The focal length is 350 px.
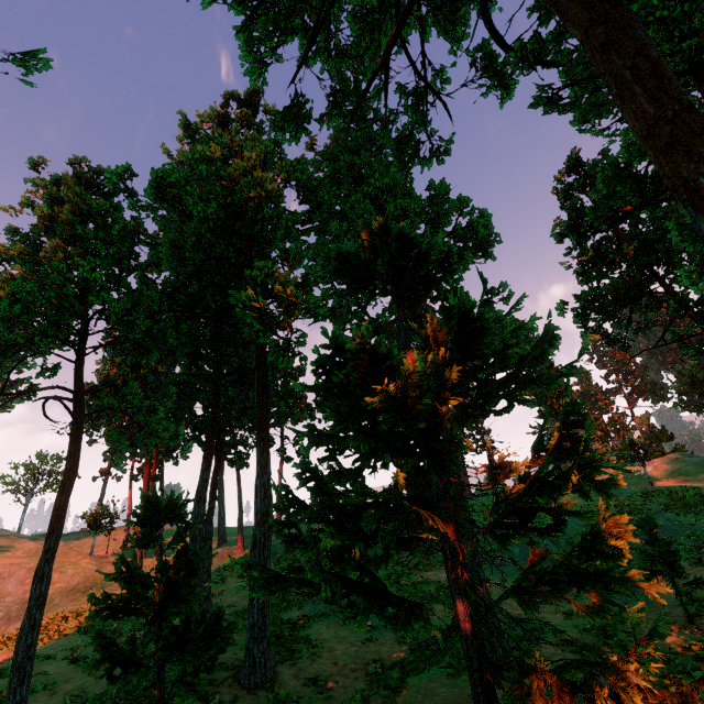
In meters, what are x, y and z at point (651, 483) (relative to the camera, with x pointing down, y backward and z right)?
(12.93, -34.62, 29.49)

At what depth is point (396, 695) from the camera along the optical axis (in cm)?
1015

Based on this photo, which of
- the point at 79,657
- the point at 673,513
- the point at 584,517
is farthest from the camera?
the point at 673,513

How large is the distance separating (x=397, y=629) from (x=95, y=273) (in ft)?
47.2

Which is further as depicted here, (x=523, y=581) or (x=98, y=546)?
(x=98, y=546)

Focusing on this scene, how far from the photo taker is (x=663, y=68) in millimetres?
5172

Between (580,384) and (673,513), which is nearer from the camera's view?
(673,513)

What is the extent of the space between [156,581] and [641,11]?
629 inches

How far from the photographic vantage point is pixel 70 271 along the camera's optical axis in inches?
576

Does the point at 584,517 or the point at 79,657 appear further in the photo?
the point at 79,657

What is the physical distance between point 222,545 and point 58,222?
1618 inches

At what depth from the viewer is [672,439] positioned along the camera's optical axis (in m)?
52.2

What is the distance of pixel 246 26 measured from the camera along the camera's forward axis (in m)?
10.3

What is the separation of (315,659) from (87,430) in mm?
64669

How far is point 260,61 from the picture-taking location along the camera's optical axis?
1046cm

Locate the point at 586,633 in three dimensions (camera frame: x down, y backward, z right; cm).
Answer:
(1022, -1280, 854)

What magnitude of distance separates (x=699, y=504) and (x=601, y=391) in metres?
46.7

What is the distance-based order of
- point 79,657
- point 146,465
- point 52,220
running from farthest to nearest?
point 146,465, point 79,657, point 52,220

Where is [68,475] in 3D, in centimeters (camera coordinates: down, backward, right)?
(492, -1399, -1126)

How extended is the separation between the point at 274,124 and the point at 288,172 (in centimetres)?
285

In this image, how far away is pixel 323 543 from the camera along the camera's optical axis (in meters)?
3.71

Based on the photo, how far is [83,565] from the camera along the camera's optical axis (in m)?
35.4

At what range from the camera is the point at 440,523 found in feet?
17.5
